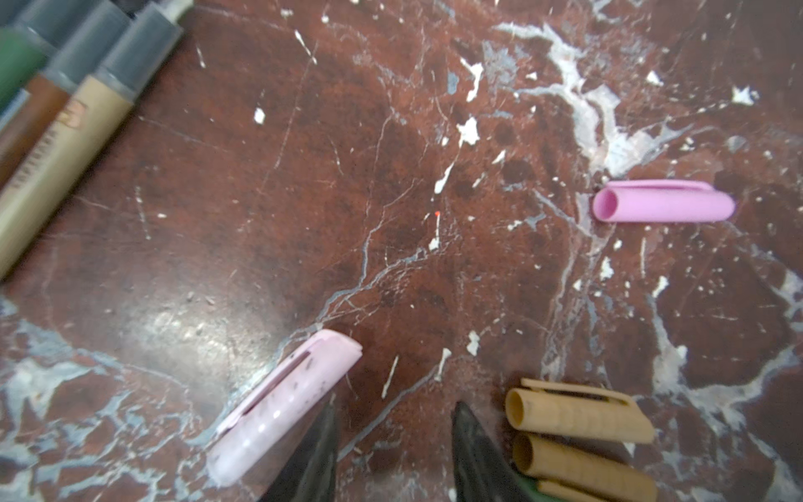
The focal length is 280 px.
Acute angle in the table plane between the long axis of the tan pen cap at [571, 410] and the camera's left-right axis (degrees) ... 9°
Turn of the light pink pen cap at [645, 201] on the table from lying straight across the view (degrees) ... 1°
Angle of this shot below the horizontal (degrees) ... 80°
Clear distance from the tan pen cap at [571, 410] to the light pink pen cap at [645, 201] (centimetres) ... 6.3 cm
